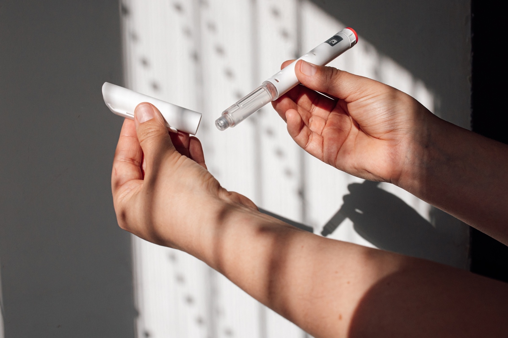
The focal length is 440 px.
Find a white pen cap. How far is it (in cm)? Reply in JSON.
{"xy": [167, 109], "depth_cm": 35.6}
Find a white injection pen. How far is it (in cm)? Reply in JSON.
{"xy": [285, 79], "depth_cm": 36.7}
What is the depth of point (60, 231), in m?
0.419
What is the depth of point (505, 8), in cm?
53.2
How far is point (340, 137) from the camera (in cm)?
42.7
